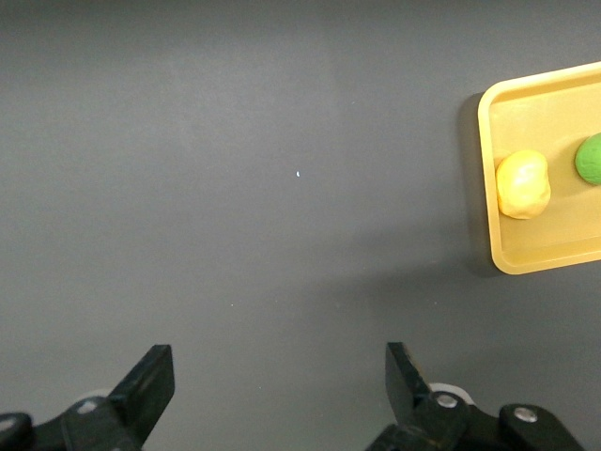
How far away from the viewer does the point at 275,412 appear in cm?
58.4

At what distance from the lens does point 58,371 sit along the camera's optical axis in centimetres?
57.3

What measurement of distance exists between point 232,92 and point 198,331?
35.6cm

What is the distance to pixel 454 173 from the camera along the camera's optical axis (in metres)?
0.516

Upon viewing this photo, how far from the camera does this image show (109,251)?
0.537 metres

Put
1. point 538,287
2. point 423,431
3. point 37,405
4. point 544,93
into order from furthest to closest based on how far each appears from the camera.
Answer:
1. point 37,405
2. point 538,287
3. point 544,93
4. point 423,431

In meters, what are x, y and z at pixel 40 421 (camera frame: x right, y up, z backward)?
(-0.427, -0.312, -0.588)

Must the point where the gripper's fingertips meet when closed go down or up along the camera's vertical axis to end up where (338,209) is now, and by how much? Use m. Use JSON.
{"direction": "up", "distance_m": 0.090}

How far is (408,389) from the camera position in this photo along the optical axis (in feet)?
0.381

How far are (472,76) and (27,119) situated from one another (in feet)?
2.029

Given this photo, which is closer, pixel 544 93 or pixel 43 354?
pixel 544 93

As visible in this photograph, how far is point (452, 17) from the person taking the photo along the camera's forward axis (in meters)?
0.479

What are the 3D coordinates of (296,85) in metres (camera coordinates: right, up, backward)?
(-0.010, 0.196, -0.496)

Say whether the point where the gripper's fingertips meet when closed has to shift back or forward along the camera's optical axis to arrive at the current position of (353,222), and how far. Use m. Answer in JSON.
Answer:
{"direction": "forward", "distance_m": 0.365}

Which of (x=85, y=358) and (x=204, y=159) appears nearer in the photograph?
(x=204, y=159)

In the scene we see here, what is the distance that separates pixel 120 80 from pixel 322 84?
27.6cm

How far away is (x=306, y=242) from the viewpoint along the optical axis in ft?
1.753

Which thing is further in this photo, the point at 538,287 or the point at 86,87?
the point at 538,287

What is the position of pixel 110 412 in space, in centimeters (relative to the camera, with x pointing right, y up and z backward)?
(-5.5, -5.2, -10.2)

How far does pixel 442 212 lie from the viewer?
1.726 ft

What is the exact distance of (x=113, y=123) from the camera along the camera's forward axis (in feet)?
1.656

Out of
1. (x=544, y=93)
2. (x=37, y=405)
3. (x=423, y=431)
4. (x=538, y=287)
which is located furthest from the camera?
(x=37, y=405)

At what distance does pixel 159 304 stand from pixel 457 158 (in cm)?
48.9

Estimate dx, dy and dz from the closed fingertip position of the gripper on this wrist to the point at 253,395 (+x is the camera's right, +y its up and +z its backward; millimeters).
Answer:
(-70, -202, -415)

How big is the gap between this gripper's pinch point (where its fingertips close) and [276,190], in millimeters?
377

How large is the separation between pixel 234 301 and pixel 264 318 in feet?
0.175

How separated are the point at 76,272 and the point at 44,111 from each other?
23.3cm
